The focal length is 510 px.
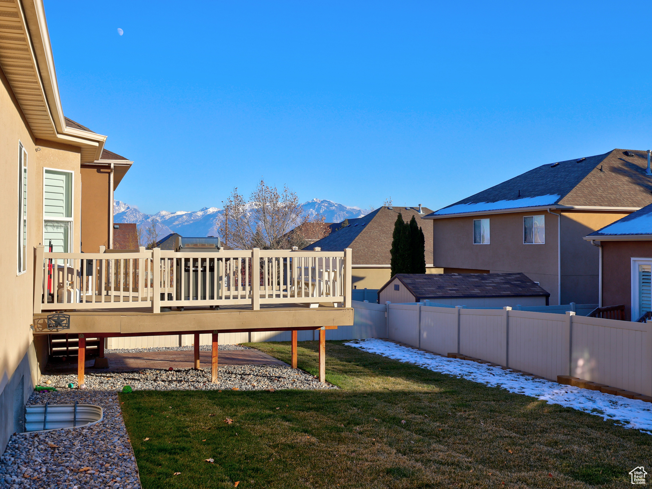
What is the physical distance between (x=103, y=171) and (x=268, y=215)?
1055 inches

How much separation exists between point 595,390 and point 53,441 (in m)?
9.46

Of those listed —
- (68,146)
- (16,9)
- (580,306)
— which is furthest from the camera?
(580,306)

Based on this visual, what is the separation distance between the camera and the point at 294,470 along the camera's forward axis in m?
5.55

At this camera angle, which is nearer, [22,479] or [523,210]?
[22,479]

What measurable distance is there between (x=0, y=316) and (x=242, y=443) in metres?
3.09

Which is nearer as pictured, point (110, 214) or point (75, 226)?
point (75, 226)

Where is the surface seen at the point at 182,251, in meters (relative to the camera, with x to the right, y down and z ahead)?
(-2.58, 0.12, 9.19)

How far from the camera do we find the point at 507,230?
22316 mm

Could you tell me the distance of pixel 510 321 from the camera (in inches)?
492

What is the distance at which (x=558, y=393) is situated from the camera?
9799 mm

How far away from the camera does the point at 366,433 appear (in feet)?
22.8

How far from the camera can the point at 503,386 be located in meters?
10.4

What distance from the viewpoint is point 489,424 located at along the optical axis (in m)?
7.48

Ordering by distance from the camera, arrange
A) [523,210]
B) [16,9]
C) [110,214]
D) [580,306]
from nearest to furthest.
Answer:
[16,9] < [110,214] < [580,306] < [523,210]

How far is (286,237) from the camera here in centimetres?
4062

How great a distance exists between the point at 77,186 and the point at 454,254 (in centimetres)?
1944

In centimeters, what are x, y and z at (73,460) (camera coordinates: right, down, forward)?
(-267, 229, 542)

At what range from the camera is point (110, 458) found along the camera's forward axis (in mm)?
5589

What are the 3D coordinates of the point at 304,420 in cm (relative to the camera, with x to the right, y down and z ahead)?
(-31, 257, 747)

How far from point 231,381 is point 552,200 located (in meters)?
15.3

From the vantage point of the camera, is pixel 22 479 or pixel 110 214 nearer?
pixel 22 479

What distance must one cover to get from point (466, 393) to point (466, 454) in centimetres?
362
